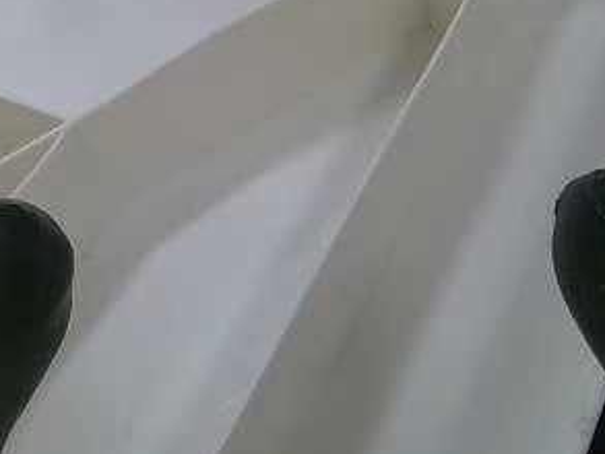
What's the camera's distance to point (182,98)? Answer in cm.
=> 17.4cm
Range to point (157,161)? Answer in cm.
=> 17.9cm
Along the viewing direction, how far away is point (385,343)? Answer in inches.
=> 6.3in
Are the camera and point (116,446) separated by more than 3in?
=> Yes
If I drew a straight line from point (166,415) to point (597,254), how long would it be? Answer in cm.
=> 9.2cm
